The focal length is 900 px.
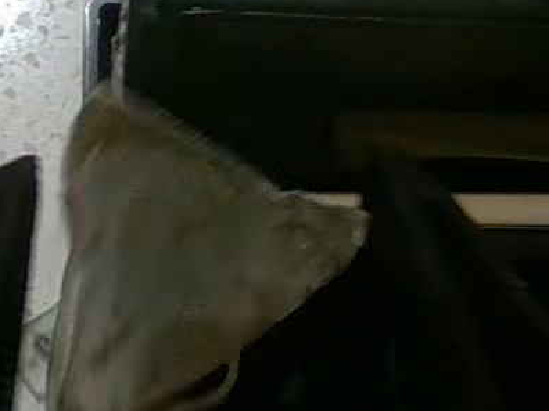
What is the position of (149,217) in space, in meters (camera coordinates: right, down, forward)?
(-0.012, 0.001, 0.085)

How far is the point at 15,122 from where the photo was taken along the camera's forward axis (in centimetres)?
19.9

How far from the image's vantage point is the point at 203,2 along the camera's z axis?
12.3 cm

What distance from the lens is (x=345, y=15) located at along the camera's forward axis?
0.419ft

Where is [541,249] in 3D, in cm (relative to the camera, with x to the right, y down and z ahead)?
(4.0, 0.7, 14.6)

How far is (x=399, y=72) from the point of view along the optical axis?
13.7 cm

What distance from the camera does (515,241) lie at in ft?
0.475

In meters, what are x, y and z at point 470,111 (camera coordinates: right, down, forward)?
(0.029, -0.014, 0.143)

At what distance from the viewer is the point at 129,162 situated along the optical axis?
86 millimetres

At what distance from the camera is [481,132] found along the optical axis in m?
0.138

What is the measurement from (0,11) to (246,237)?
137 mm

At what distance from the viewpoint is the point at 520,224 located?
0.476ft

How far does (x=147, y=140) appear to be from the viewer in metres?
0.086
